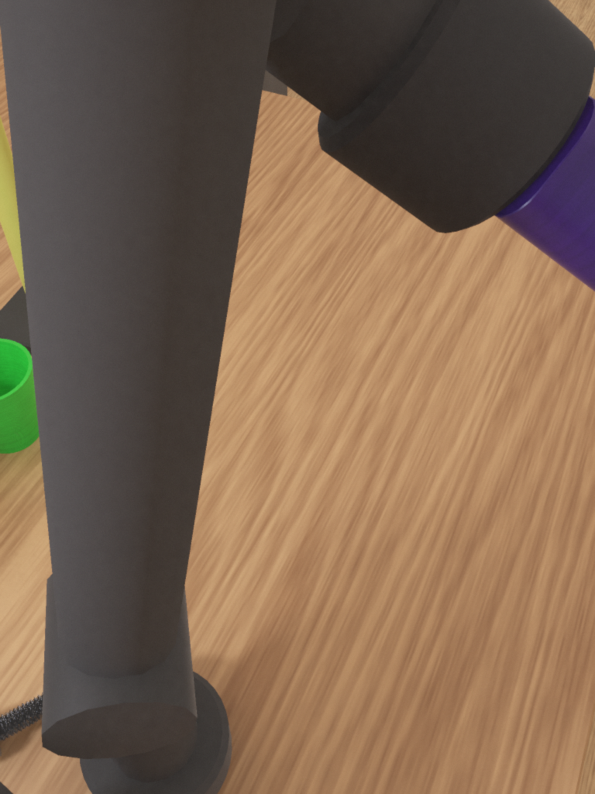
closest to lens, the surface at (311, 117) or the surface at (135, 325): the surface at (135, 325)
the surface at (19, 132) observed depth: 15.9 cm
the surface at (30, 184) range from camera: 16.3 cm
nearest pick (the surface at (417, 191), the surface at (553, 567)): the surface at (417, 191)
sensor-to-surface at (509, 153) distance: 20.8 cm
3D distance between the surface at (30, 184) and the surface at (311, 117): 91.3 cm
